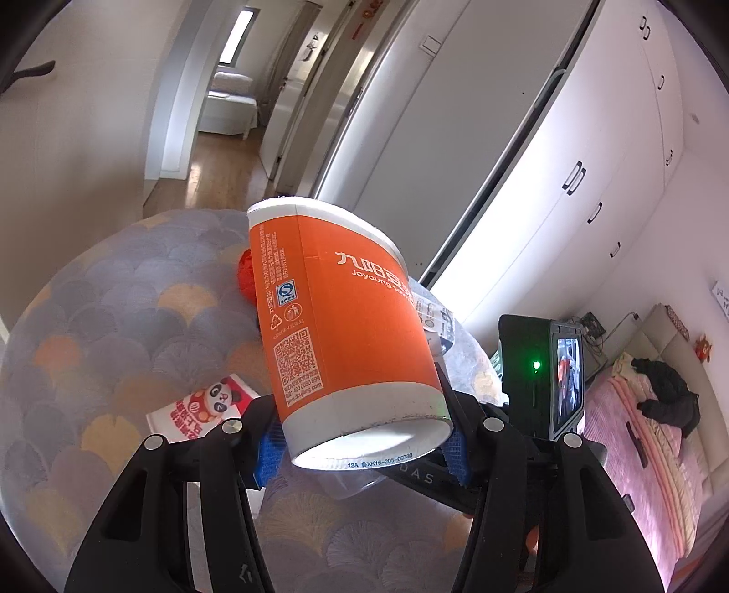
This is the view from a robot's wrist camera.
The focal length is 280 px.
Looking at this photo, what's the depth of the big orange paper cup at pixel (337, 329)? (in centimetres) Around 8.7 cm.
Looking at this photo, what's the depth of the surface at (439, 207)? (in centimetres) Around 79.0 cm.
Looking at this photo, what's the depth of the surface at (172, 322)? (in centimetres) Around 20.5 cm.
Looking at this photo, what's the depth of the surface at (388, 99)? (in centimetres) Around 88.1 cm.
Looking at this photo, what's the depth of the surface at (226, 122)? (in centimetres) Around 265.2 cm.
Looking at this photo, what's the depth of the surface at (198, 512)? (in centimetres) Around 11.6 cm.
